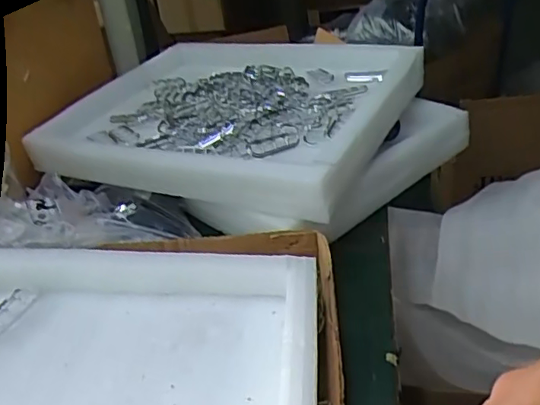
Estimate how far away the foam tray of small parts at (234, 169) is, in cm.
66.3
